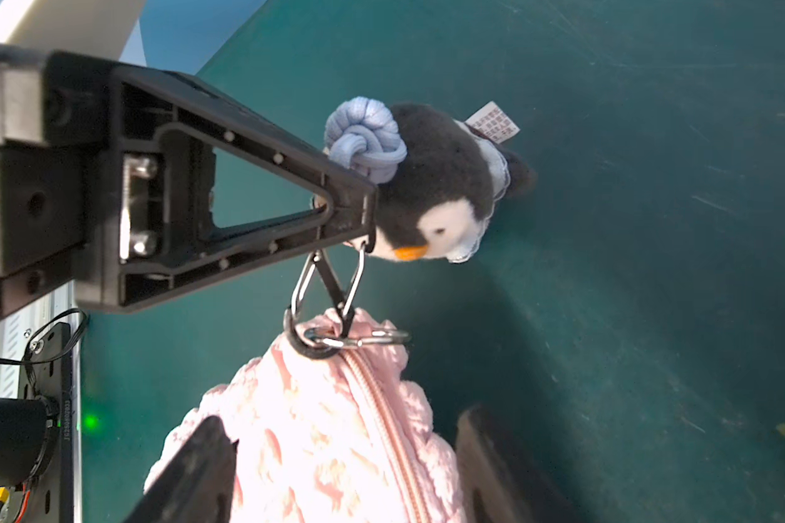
The distance from the fingertips to the dark penguin plush at (440,187) is 9.6 cm.
